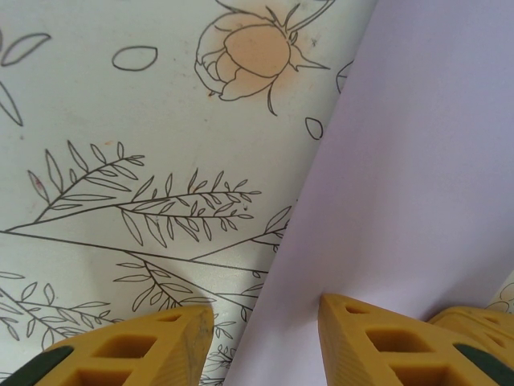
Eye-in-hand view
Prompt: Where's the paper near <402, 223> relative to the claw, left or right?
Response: Right

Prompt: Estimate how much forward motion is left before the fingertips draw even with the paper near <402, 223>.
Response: 0.8 cm

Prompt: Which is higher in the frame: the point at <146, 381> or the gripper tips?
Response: The gripper tips

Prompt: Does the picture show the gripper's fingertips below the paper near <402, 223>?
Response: Yes

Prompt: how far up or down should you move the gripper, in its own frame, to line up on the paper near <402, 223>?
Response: 2.5 cm up

